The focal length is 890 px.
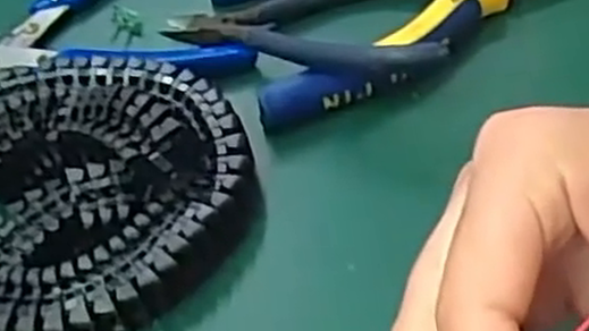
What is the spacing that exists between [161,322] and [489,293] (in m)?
0.139

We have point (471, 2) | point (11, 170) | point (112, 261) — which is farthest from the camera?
point (471, 2)

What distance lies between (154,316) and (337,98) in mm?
104

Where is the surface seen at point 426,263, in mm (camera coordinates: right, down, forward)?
(31, 23, 207)

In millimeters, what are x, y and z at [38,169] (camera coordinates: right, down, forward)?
(-89, 1, 315)

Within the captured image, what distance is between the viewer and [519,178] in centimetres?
19.4

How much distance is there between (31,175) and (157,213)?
0.052 meters

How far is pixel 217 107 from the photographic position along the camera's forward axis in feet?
1.033

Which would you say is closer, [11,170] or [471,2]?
[11,170]

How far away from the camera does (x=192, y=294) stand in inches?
11.62

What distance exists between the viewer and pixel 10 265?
28.5 centimetres

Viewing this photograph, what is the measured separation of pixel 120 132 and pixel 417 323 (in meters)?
0.133

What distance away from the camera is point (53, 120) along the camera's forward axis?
1.030 ft

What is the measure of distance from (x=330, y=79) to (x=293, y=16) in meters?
0.052

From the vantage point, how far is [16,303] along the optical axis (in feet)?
0.911

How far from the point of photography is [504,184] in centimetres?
19.4

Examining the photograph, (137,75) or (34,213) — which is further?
(137,75)

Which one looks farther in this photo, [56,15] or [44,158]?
[56,15]

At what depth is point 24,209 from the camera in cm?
29.8

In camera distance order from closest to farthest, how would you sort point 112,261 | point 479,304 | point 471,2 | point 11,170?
point 479,304
point 112,261
point 11,170
point 471,2

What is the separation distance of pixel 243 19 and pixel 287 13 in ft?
0.064

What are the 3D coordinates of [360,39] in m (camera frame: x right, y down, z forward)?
(0.028, -0.054, 0.378)

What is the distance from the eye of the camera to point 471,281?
18.6cm
